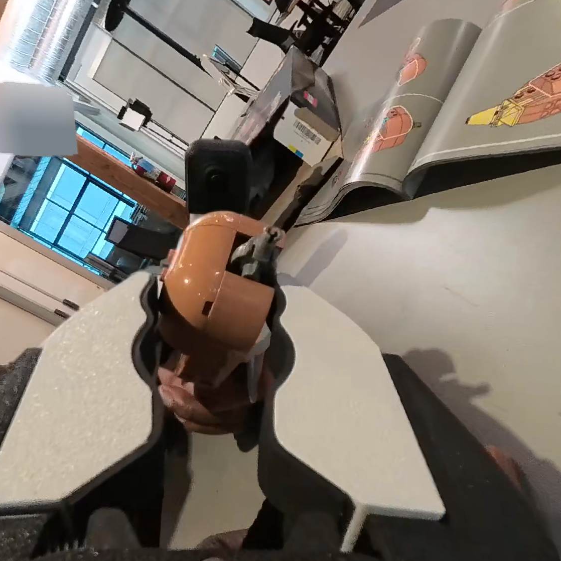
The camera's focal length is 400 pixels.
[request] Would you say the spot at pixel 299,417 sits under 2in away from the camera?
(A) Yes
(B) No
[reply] (B)
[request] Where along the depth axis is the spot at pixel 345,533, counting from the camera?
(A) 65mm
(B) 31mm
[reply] (A)
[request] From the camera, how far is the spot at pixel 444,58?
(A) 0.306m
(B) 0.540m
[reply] (A)
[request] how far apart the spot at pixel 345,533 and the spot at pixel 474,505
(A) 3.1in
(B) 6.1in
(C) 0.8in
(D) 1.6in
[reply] (C)
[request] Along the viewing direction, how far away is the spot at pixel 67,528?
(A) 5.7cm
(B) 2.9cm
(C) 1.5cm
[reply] (A)
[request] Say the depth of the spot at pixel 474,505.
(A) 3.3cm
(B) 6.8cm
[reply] (B)
